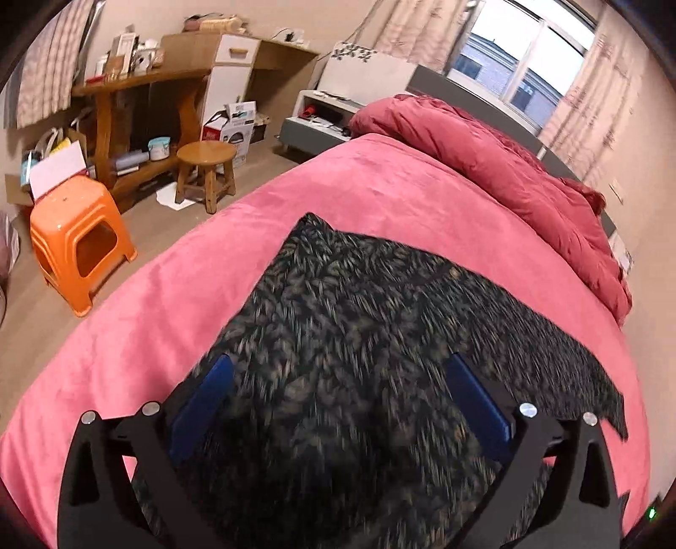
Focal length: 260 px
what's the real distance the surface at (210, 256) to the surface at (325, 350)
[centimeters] 12.8 cm
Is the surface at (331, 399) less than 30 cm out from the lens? Yes
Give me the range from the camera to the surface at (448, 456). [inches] 5.0 in
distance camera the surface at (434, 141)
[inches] 29.0 in
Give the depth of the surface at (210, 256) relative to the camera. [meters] 0.204 m
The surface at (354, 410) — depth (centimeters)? 14.0 cm
